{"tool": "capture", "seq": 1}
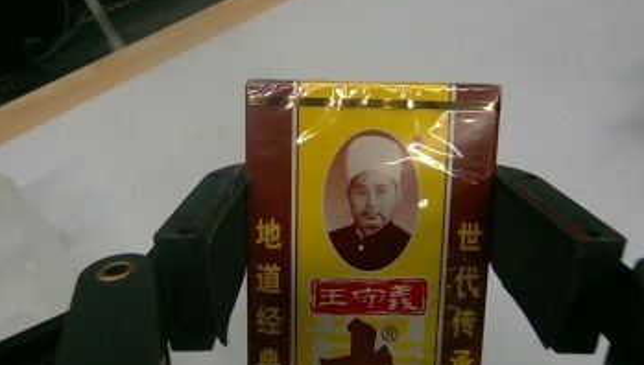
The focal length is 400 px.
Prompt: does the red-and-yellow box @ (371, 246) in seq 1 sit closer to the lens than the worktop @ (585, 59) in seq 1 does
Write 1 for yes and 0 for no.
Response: 1

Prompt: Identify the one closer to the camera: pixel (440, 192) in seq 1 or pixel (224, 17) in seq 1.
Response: Pixel (440, 192) in seq 1

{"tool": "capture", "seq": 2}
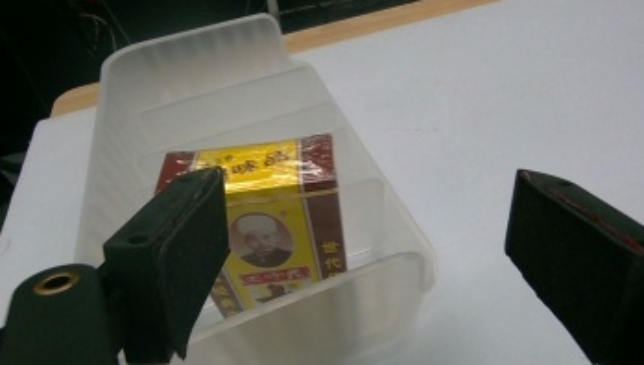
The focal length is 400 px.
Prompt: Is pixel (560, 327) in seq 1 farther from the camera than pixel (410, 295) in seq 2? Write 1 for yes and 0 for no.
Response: 0

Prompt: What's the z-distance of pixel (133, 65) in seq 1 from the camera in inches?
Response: 16 inches

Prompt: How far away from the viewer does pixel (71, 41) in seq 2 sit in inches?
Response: 49 inches

